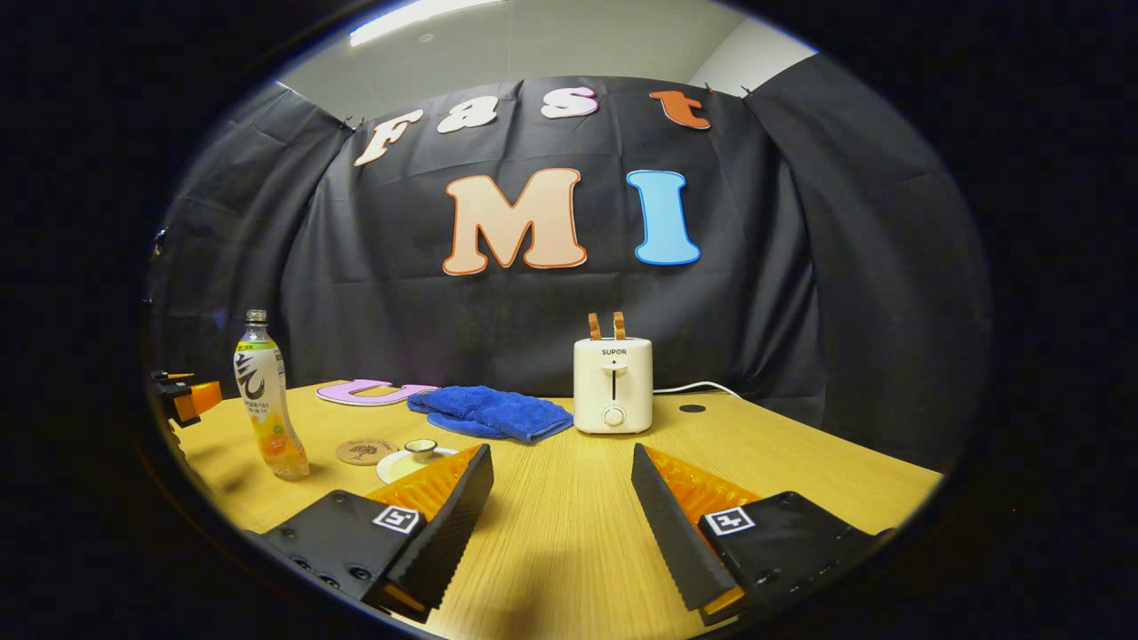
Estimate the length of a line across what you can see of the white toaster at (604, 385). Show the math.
Real span ~ 13.0 cm
Edge pixels: (573, 385), (652, 385)
Span in the image = 652 - 573 = 79 px
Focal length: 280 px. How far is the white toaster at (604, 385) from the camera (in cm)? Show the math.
Depth = focal length * real span / span in the image = 280 * 13.0 / 79 = 46.1 cm
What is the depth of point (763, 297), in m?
0.644
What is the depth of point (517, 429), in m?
0.415
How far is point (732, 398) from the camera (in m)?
0.598
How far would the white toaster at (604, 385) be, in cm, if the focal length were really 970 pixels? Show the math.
Depth = focal length * real span / span in the image = 970 * 13.0 / 79 = 159.6 cm
